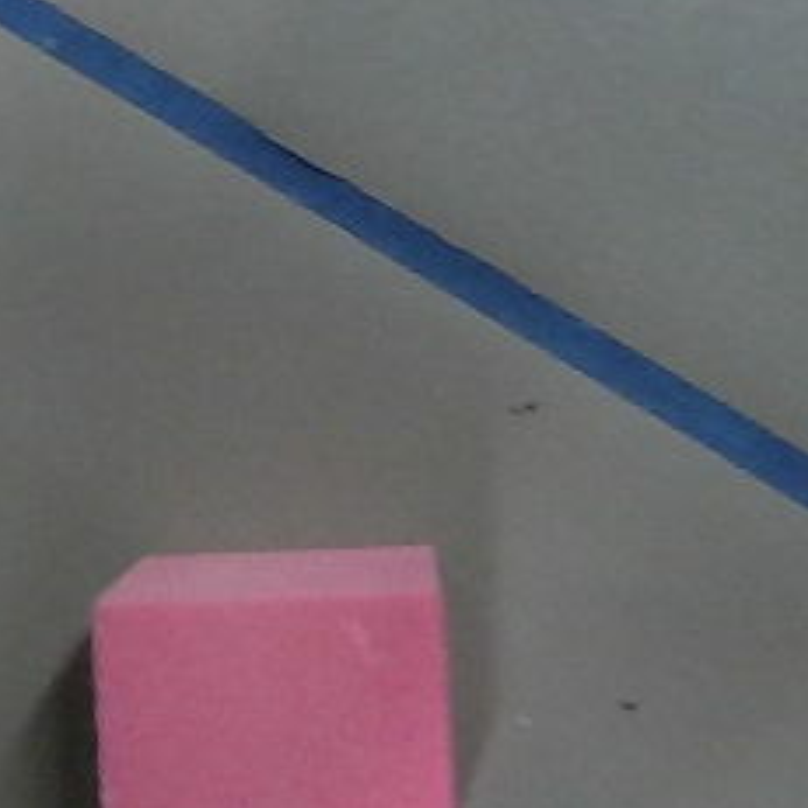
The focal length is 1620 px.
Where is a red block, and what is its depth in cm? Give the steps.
Location: (274, 687)
Edge pixels: (99, 760), (448, 743)
Span in pixels = sqrt((448 - 99)**2 + (760 - 743)**2) = 349 px
Physical span ~ 6.1 cm
Depth = focal length * physical span / span in pixels = 1620 * 6.1 / 349 = 28.3 cm
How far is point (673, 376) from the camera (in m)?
0.343
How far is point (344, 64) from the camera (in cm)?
35.3
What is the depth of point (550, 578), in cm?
34.0
